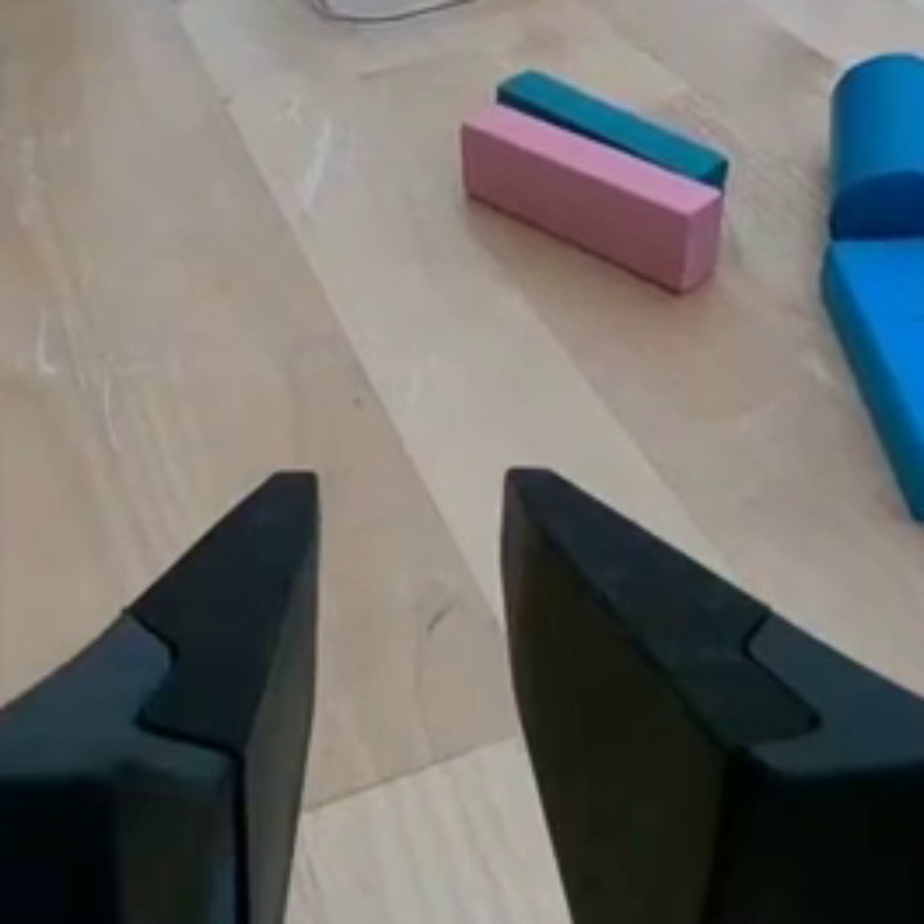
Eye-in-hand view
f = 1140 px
The longest side of the pink bar is approximately 7.5 cm.
A gripper closing on the pink bar needs an opening of about 2.6 cm.
Looking through the camera, the blue cylinder at (897, 152) is about 27.2 cm away.
The distance of the pink bar at (593, 194) from the blue cylinder at (897, 152) is about 7.2 cm.
